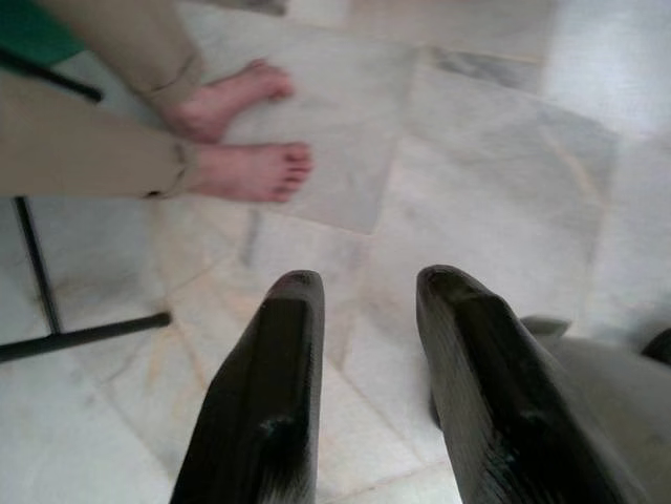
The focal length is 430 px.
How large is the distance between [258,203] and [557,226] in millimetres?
463

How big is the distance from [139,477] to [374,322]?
0.466 metres

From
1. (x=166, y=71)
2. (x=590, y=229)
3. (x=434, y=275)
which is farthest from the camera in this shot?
(x=590, y=229)

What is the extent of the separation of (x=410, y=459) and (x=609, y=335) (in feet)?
1.112

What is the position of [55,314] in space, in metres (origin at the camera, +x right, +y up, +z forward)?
(-0.370, -0.087, 0.548)

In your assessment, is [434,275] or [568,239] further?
[568,239]

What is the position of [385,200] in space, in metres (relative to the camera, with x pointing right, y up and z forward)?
(0.072, 0.074, 0.663)

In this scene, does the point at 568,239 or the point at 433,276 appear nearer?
the point at 433,276

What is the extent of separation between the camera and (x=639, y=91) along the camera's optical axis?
0.640m

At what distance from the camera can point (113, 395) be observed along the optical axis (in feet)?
2.352

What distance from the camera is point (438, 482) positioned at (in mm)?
613

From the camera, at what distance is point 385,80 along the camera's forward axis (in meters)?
0.684

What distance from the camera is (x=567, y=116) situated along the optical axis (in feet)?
2.119

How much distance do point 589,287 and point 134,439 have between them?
0.757 m

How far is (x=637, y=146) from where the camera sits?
0.628 meters

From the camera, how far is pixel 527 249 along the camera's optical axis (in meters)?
0.630

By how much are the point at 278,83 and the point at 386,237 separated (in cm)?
29.9

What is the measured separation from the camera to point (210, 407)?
0.202ft

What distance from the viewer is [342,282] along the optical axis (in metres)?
0.659

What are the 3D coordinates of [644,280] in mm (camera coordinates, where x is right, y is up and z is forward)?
(439, -48, 606)

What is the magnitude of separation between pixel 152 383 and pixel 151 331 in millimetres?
87

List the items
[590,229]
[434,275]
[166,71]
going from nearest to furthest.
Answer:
[434,275]
[166,71]
[590,229]

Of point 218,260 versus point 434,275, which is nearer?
point 434,275
